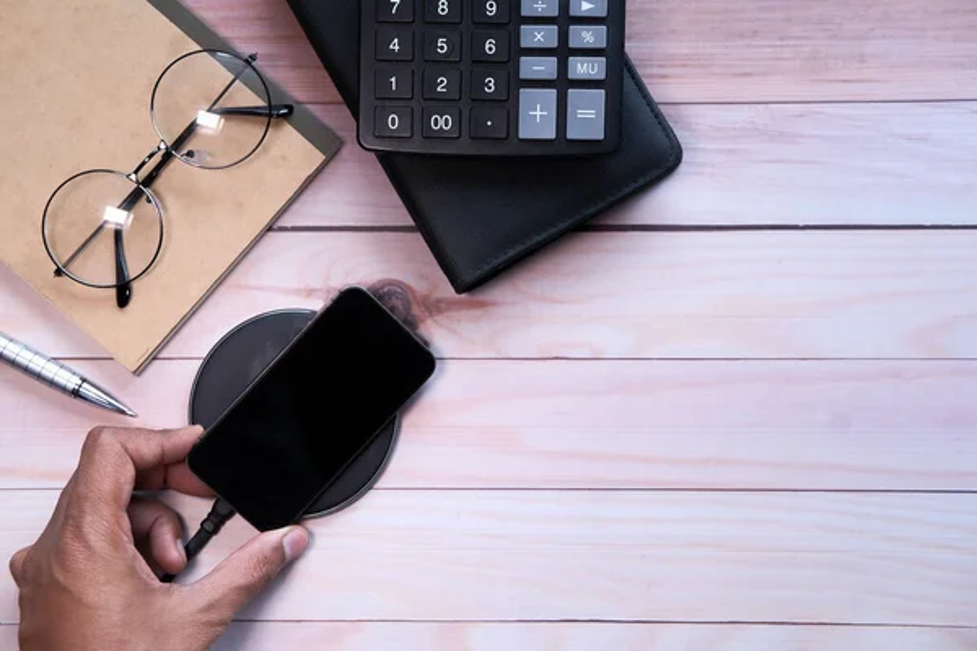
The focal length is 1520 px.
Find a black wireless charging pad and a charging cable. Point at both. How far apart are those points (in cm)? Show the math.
Black wireless charging pad: at (248, 367), depth ≈ 75.5 cm
Charging cable: at (205, 533), depth ≈ 75.0 cm
Gap in the image plane ≈ 8.4 cm
Depth gap = 75.5 − 75.0 = 0.5 cm
Total distance = √(gap in the image plane² + depth gap²) = √(8.4² + 0.5²) = 8.4 cm
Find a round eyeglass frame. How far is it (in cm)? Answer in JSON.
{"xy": [139, 183], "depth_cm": 75.4}
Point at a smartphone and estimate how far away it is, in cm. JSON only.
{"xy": [311, 412], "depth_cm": 74.1}
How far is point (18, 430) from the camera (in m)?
0.76
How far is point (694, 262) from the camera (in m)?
0.75
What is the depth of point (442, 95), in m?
0.71
